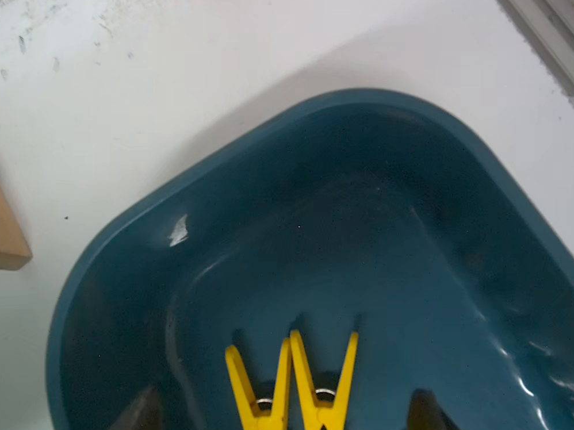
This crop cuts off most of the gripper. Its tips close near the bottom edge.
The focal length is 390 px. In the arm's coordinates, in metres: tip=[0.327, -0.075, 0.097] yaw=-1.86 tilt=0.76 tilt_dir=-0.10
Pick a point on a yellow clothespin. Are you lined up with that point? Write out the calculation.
Yellow clothespin: pixel (263, 425)
Going straight down, the gripper lands at: (316, 365)
Offset right in the image: about -0.022 m
Offset up in the image: about -0.021 m
Image right, in the arm's axes = (cos(yaw), sin(yaw)) = (cos(-1.86), sin(-1.86)) = (-0.285, -0.958)
Image up, in the arm's axes = (-sin(yaw), cos(yaw)) = (0.958, -0.285)
Move = offset right * image right + offset up * image up = -0.022 * (-0.285, -0.958) + (-0.021) * (0.958, -0.285) = (-0.014, 0.027) m
Target = tip + move = (0.327, -0.075) + (-0.014, 0.027) = (0.313, -0.048) m
Distance to move = sqrt((-0.014)^2 + 0.027^2) = 0.030 m
Lined up (within 0.02 m)? 0.030 >= 0.02, so no
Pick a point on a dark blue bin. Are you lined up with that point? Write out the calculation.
Dark blue bin: pixel (359, 221)
Going straight down, the gripper lands at: (316, 365)
Offset right in the image: about 0.023 m
Offset up in the image: about 0.061 m
Image right, in the arm's axes = (cos(yaw), sin(yaw)) = (cos(-1.86), sin(-1.86)) = (-0.285, -0.958)
Image up, in the arm's axes = (-sin(yaw), cos(yaw)) = (0.958, -0.285)
Move = offset right * image right + offset up * image up = 0.023 * (-0.285, -0.958) + 0.061 * (0.958, -0.285) = (0.052, -0.039) m
Target = tip + move = (0.327, -0.075) + (0.052, -0.039) = (0.379, -0.114) m
Distance to move = sqrt(0.052^2 + (-0.039)^2) = 0.065 m
Lined up (within 0.02 m)? 0.065 >= 0.02, so no
